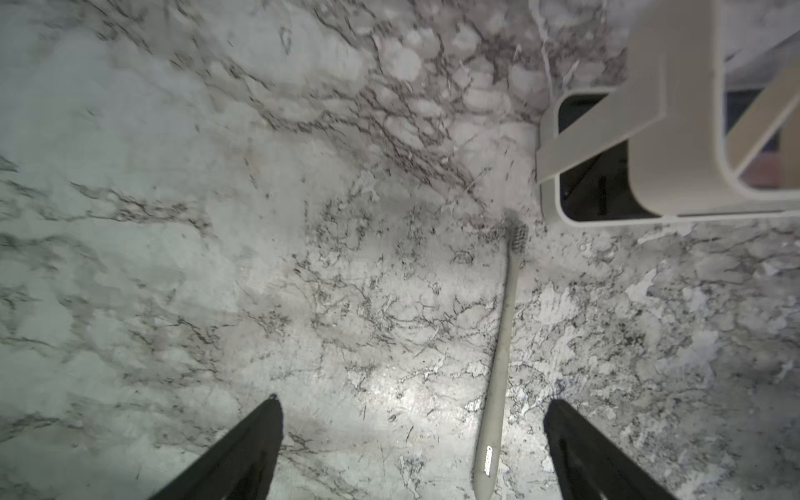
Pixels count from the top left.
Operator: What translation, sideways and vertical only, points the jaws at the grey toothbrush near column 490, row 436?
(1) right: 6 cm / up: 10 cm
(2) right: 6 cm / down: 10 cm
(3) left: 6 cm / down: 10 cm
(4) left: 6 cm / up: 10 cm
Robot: (2)
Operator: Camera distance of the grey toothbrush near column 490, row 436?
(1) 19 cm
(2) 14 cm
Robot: (1)
